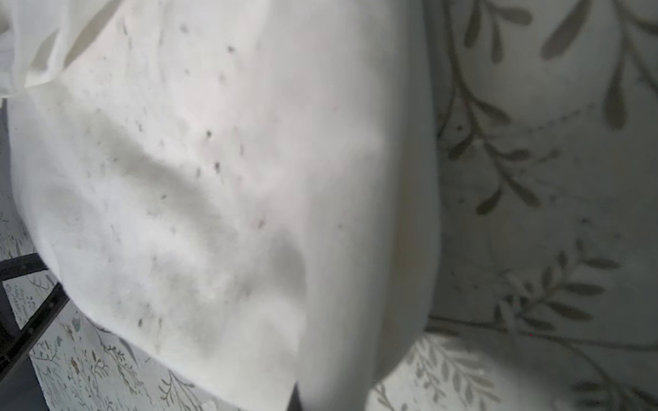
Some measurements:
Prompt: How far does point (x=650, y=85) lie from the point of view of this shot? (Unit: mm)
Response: Close to 62 mm.

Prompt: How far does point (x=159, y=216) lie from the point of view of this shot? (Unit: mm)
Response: Close to 130 mm.

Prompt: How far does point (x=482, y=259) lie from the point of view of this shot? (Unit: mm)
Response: Close to 90 mm.

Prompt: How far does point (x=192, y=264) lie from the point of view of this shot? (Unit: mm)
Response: Close to 125 mm.

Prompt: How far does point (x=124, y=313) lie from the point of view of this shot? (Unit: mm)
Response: Close to 160 mm.

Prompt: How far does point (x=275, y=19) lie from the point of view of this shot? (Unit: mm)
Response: Close to 80 mm.

